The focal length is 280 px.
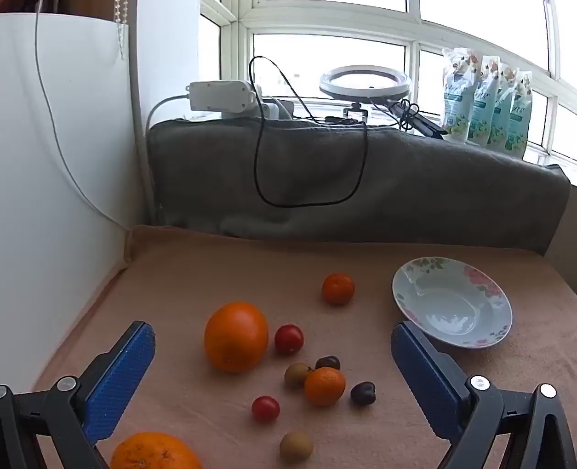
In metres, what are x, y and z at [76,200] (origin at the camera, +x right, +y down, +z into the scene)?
(-0.261, -0.044, 0.277)

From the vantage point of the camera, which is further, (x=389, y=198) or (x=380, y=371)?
(x=389, y=198)

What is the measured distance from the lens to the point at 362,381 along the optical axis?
0.821 ft

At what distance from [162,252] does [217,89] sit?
0.891 ft

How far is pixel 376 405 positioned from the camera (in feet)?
0.729

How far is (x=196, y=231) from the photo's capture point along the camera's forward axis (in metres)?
0.458

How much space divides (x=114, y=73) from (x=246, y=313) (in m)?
0.379

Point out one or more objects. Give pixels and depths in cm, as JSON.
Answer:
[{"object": "large orange", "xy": [236, 335], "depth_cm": 24.0}]

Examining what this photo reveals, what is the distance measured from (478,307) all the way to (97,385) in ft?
1.382

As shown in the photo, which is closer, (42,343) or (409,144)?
(42,343)

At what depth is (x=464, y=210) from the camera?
415mm

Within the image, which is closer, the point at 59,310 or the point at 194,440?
the point at 194,440

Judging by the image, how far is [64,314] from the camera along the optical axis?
0.254 metres

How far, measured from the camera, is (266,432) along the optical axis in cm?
20.0

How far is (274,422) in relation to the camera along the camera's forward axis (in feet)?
0.687

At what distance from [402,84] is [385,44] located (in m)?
0.546

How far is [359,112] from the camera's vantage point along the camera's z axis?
2.339 ft

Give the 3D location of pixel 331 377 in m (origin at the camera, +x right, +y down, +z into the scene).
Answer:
(0.038, 0.124, 0.221)
